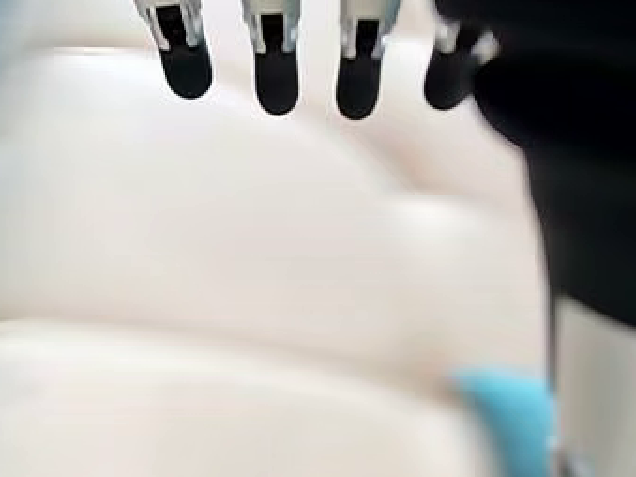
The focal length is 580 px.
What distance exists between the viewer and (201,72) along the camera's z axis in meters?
0.171

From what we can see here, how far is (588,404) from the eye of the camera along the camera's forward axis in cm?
6.5

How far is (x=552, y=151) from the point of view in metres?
0.056

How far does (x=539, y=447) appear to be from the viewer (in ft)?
1.387

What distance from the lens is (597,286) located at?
0.057m

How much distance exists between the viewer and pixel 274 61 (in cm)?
17.7

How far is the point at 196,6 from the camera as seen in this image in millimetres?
144

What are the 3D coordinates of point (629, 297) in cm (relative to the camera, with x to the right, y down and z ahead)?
(3.0, 0.6, 5.5)

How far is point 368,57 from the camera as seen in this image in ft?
0.529

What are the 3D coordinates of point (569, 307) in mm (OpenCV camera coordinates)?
(27, 7, 61)

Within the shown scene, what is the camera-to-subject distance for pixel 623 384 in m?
0.060

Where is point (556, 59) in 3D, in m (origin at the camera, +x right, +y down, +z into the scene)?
(0.024, -0.018, 0.056)
